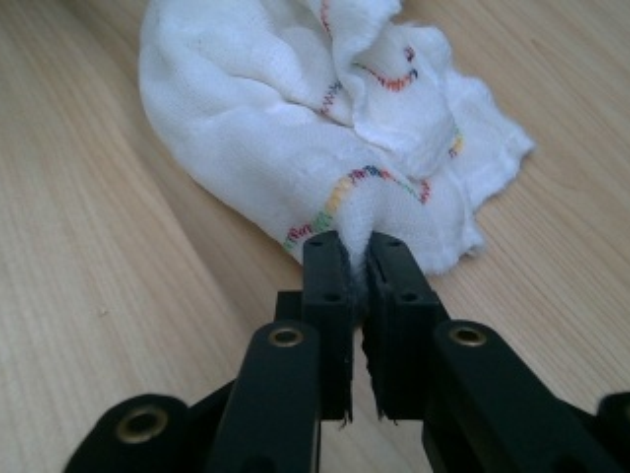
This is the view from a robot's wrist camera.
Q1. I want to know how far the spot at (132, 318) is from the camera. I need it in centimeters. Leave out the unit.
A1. 13.7

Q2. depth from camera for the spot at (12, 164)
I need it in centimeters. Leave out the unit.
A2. 15.4

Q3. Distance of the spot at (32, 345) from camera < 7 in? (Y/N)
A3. Y

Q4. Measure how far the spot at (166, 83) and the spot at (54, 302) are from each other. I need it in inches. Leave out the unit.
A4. 3.1

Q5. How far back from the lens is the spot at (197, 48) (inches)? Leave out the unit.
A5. 5.4

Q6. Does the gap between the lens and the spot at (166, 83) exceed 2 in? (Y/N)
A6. Y

